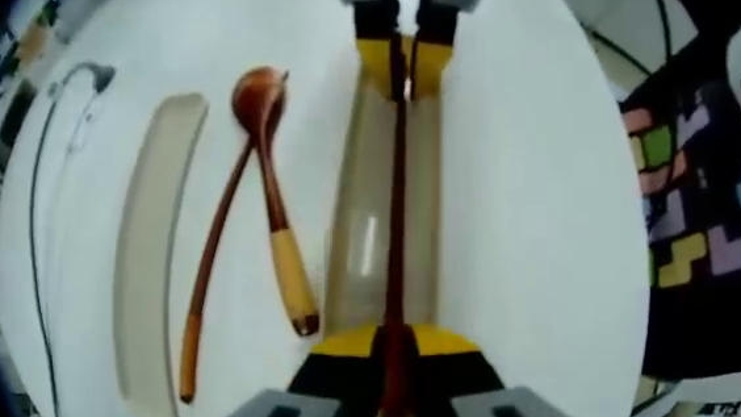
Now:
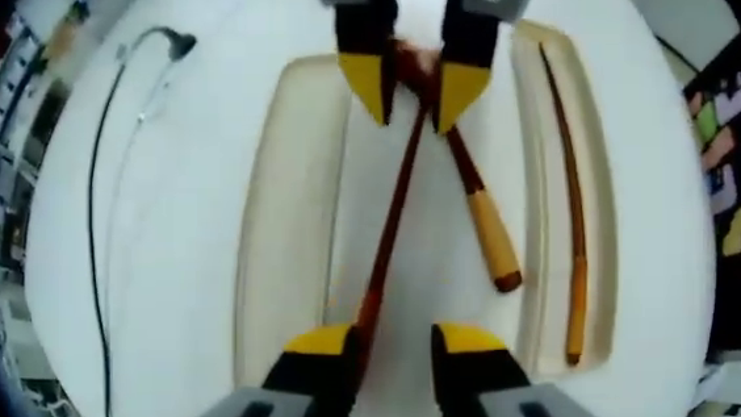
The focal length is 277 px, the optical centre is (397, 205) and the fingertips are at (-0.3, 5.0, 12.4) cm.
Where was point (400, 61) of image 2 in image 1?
[243, 96]
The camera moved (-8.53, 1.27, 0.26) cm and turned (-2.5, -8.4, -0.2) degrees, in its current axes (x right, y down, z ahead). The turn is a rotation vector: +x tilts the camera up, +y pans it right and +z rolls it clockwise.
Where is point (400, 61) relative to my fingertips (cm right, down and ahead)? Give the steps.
Match in image 1: (243, 96)
Lens distortion: too large to triangulate
Depth by eye ~ 16.8 cm
Right of the camera ~ 0.2 cm
Down from the camera ~ -9.7 cm
From the fingertips = (right, down, depth) - fingertips = (0.2, -9.7, 16.8) - (-0.3, 5.0, 12.4) = (0.5, -14.7, 4.4) cm
Between the fingers? no
